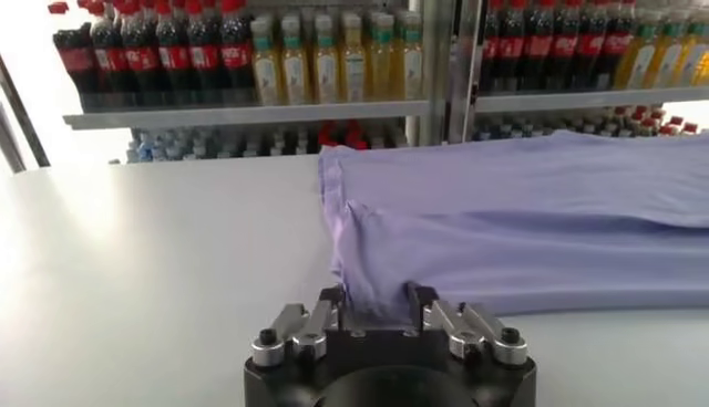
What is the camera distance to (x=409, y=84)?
929 millimetres

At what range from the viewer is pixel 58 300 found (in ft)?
0.79

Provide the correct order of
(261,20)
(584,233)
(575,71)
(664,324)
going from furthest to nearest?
(575,71)
(261,20)
(584,233)
(664,324)

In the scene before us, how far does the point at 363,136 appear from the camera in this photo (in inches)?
45.09

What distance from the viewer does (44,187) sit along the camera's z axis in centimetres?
37.9

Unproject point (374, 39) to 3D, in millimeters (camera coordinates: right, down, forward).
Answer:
(42, -414, 895)

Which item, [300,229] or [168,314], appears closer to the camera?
[168,314]

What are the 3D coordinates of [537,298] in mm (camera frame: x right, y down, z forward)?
(126, 64, 254)

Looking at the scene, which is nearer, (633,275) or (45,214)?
(633,275)

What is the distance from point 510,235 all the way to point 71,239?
36.5cm

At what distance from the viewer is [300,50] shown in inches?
34.56

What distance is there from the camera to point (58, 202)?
35.1 cm

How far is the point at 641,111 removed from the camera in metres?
1.20

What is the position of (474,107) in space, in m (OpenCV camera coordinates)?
(0.282, -0.239, 0.874)

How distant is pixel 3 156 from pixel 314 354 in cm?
202.7

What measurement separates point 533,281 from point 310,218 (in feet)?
0.61

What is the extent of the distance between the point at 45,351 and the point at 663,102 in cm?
136.5

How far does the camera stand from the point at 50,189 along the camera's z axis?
0.37 metres

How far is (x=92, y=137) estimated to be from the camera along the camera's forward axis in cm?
127.3

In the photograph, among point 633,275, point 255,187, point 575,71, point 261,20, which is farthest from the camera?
point 575,71

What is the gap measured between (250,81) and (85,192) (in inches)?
24.08

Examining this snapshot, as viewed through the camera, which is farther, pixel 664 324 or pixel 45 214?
pixel 45 214

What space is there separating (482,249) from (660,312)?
0.12 m
